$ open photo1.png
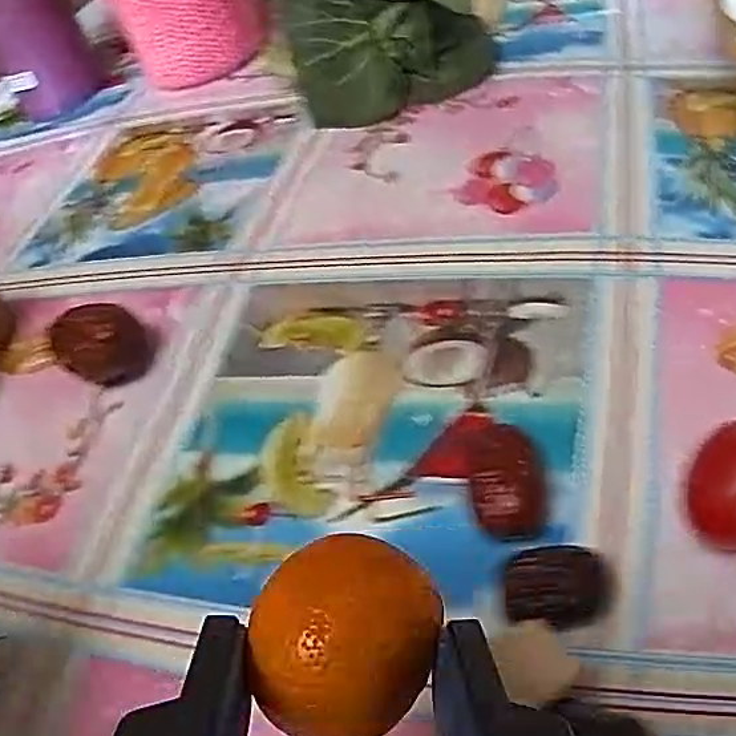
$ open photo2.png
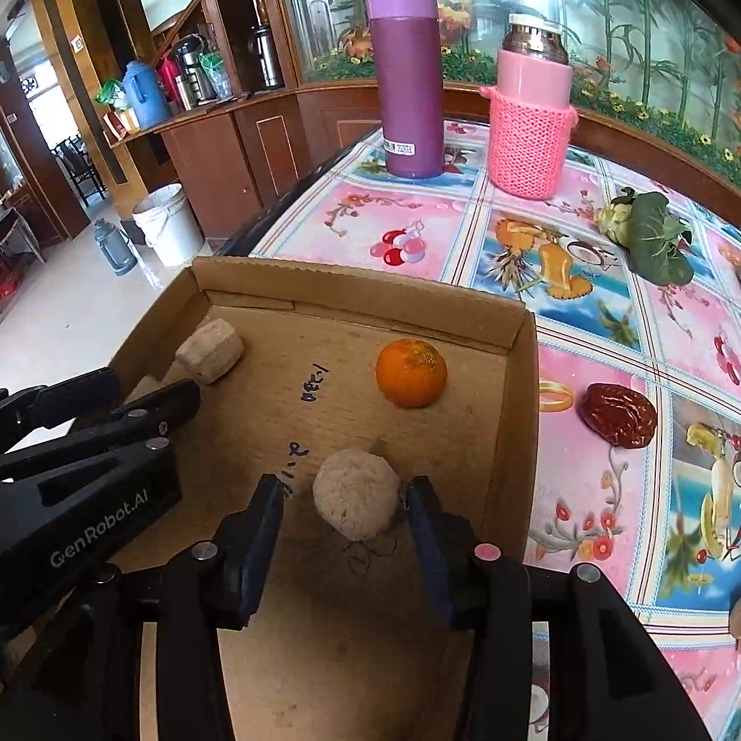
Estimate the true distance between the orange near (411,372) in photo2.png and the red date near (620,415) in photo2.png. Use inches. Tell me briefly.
It's about 4.2 inches.
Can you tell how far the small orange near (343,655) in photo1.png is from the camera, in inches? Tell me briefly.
4.2 inches from the camera.
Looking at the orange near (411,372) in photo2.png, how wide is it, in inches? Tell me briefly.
Just about 1.3 inches.
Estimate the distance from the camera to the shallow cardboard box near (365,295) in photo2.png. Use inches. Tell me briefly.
Roughly 6.9 inches from the viewpoint.
